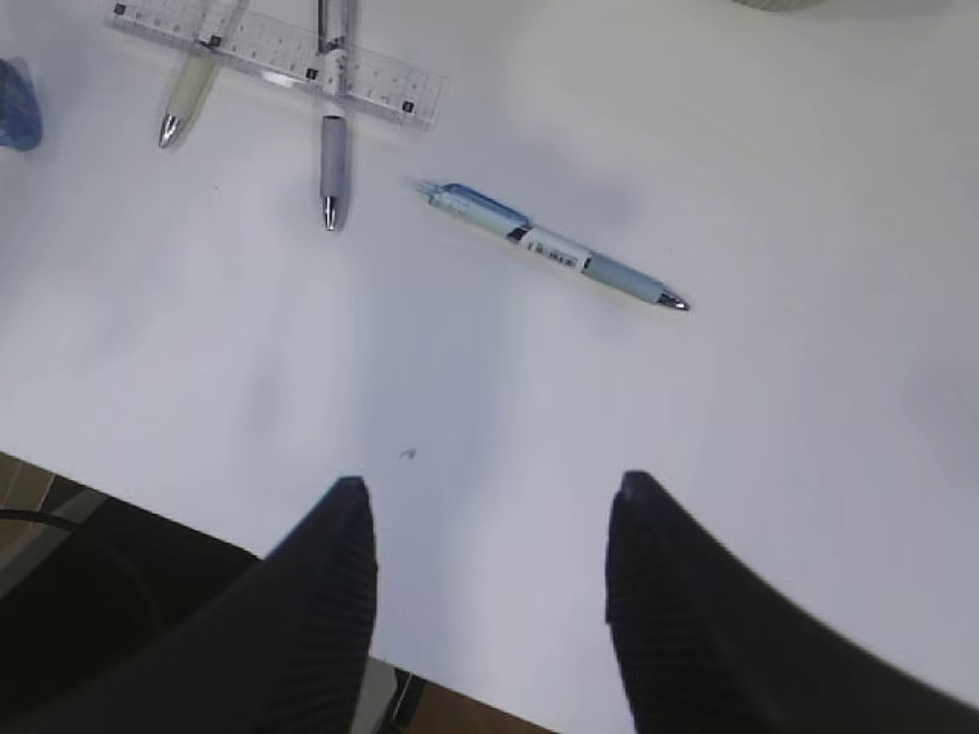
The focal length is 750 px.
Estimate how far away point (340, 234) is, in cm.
37.6
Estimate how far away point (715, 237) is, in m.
0.375
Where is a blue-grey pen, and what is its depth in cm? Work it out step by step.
Pixel: (456, 199)
Edges: (419, 182), (689, 308)
Size in the image = √((689 − 419)² + (308 − 182)²) = 298 px
True size ≈ 14.8 cm
Depth = focal length × true size / size in the image = 750 × 14.8 / 298 = 37.2 cm
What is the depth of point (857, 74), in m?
0.379
